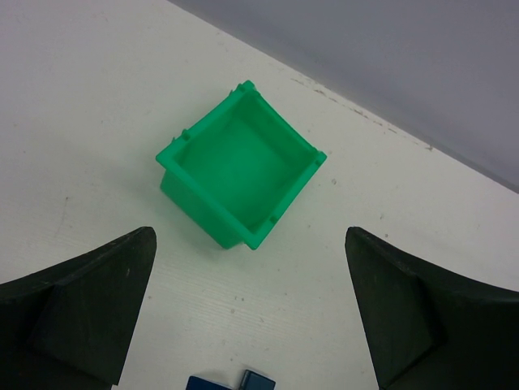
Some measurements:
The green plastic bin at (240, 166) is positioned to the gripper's left.
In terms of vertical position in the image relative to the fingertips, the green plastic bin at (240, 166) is further up.
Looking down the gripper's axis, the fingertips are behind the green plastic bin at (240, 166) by 21.4 cm.
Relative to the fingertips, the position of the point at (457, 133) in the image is higher.
